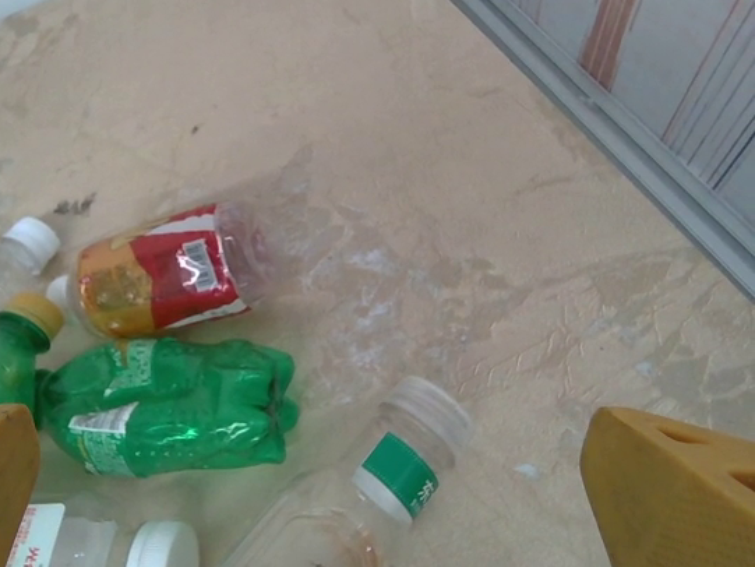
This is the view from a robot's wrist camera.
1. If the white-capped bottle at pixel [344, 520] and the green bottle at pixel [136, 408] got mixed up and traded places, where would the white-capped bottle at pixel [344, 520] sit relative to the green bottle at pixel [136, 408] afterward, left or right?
left
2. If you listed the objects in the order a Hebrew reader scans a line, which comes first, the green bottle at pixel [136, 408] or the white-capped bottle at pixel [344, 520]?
the white-capped bottle
